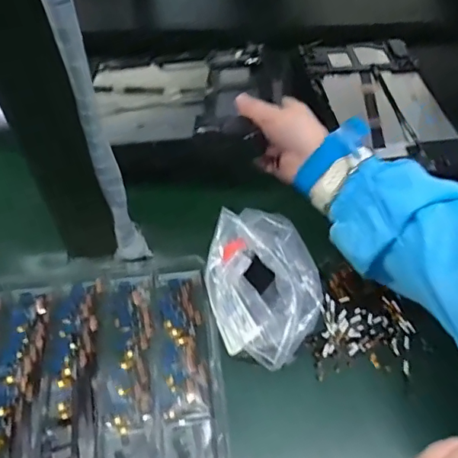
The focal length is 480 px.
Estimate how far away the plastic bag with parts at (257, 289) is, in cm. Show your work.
Opposite edges: (265, 211), (265, 368)
Real span ≈ 12.9 cm
Span in the image = 368 − 211 = 157 px
Depth = focal length × real span / span in the image = 480 × 12.9 / 157 = 39.4 cm
